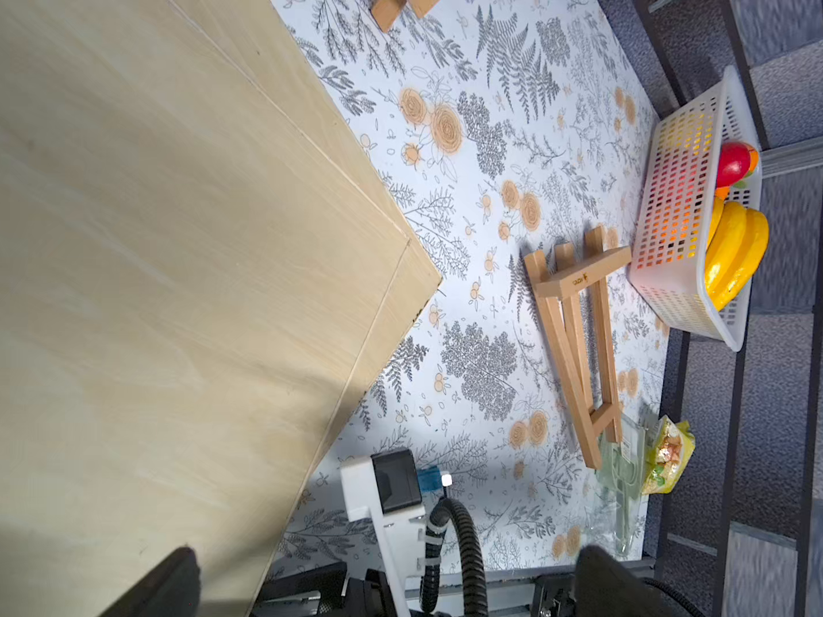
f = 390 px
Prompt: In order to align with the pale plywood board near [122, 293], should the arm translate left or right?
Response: left

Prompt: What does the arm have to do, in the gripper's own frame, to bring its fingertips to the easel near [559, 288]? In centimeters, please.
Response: right 18.2 centimeters / down 4.7 centimeters / forward 31.9 centimeters

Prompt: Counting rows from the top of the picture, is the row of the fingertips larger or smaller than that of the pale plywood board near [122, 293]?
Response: larger

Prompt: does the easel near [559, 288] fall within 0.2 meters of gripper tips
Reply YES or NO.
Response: NO

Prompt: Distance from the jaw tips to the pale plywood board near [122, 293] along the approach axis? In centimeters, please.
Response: 13.1 centimeters

